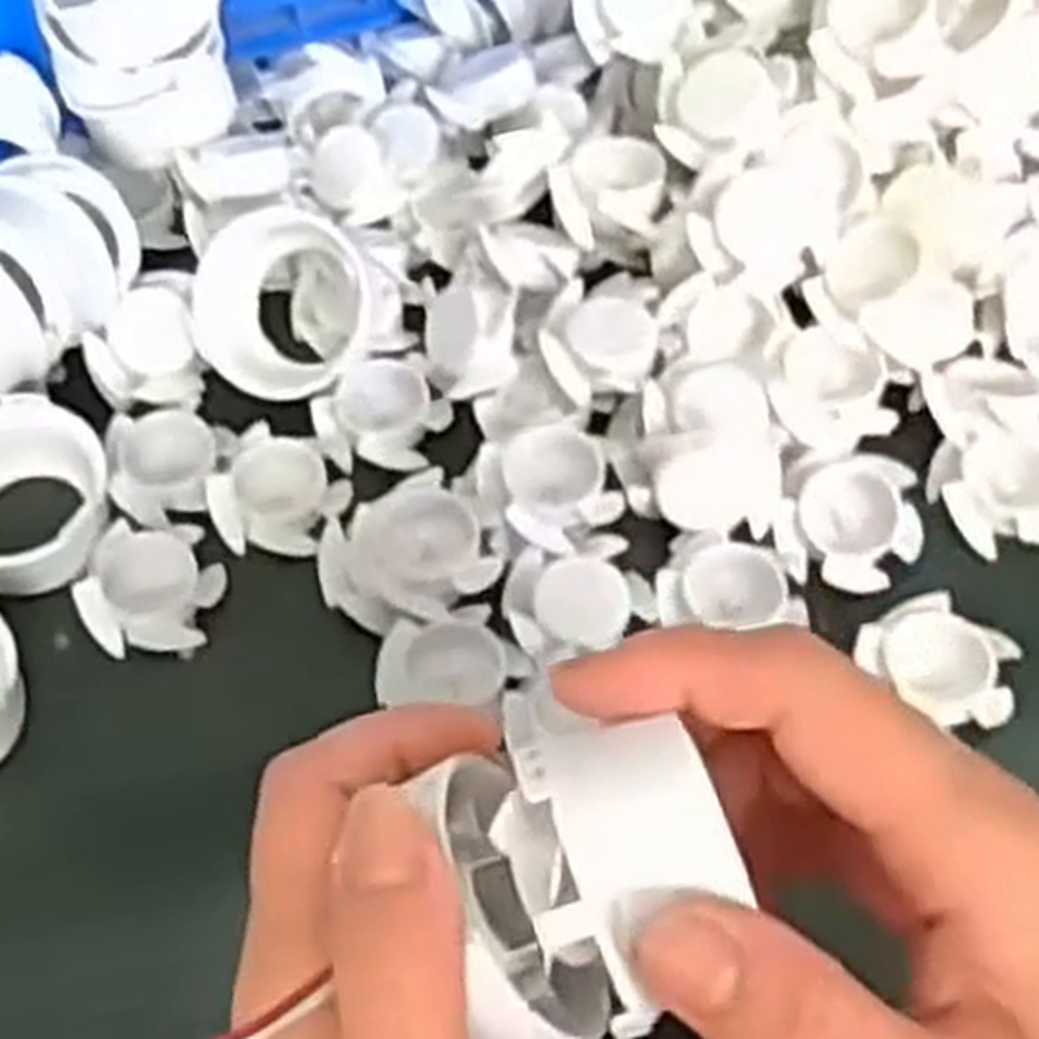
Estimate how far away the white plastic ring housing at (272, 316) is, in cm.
45.7
